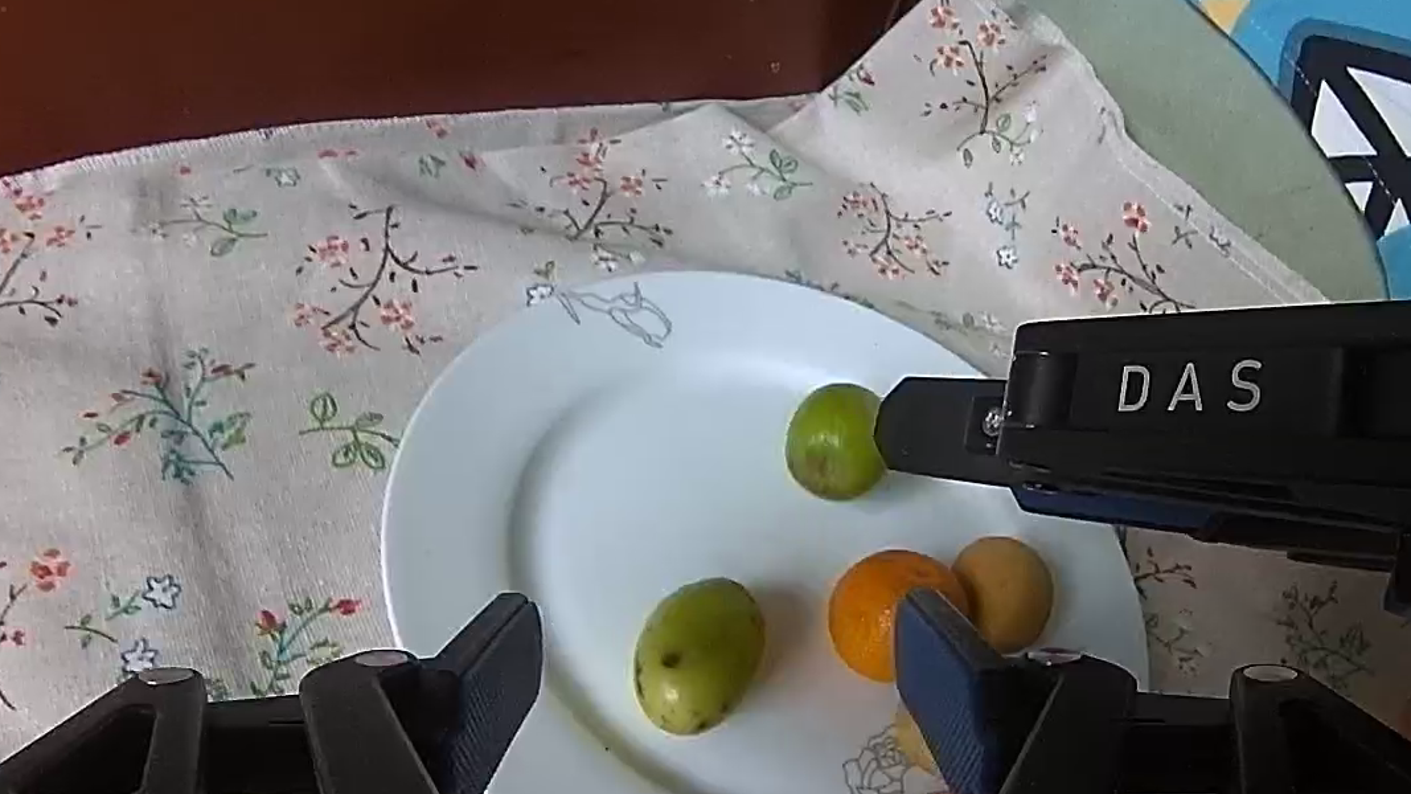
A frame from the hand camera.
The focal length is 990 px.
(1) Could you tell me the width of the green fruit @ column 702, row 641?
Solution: 0.026 meters
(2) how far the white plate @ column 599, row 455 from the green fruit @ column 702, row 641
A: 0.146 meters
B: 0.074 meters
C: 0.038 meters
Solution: B: 0.074 meters
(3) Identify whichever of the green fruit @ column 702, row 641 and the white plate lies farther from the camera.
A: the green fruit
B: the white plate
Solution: B: the white plate
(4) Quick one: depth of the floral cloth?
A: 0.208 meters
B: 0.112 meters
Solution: A: 0.208 meters
